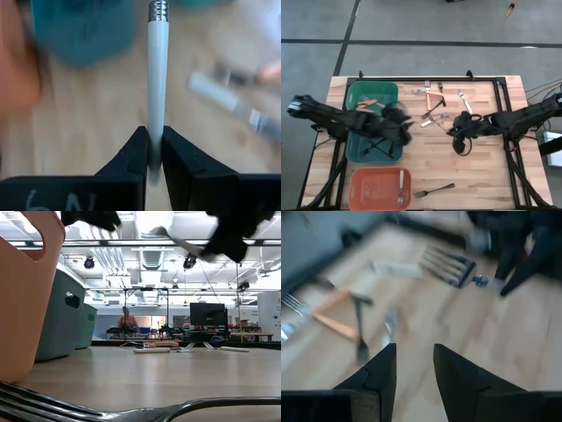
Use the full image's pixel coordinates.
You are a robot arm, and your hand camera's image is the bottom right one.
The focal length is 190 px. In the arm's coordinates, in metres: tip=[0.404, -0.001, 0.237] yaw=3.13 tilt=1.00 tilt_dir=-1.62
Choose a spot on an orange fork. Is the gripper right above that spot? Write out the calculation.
Orange fork: pixel (339, 326)
Where the gripper would land: (398, 421)
Offset right in the picture ≈ -0.124 m
Offset up in the picture ≈ 0.178 m
Picture right, in the arm's axes = (cos(yaw), sin(yaw)) = (cos(3.13), sin(3.13)) = (-1.000, 0.012)
Picture up, in the arm's axes = (-sin(yaw), cos(yaw)) = (-0.012, -1.000)
Move = offset right · picture right + offset up · picture up = -0.124 · (-1.000, 0.012) + 0.178 · (-0.012, -1.000) = (0.122, -0.179) m
Target = tip + move = (0.404, -0.001) + (0.122, -0.179) = (0.526, -0.180) m
Length of the move = √(0.122² + (-0.179)²) = 0.217 m
Lined up (within 0.02 m)? 0.217 ≥ 0.02, so no
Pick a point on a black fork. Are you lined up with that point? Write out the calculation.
Black fork: pixel (360, 325)
Where the gripper would land: (398, 421)
Offset right in the picture ≈ -0.082 m
Offset up in the picture ≈ 0.186 m
Picture right, in the arm's axes = (cos(yaw), sin(yaw)) = (cos(3.13), sin(3.13)) = (-1.000, 0.012)
Picture up, in the arm's axes = (-sin(yaw), cos(yaw)) = (-0.012, -1.000)
Move = offset right · picture right + offset up · picture up = -0.082 · (-1.000, 0.012) + 0.186 · (-0.012, -1.000) = (0.080, -0.187) m
Target = tip + move = (0.404, -0.001) + (0.080, -0.187) = (0.484, -0.188) m
Length of the move = √(0.080² + (-0.187)²) = 0.203 m
Lined up (within 0.02 m)? 0.203 ≥ 0.02, so no
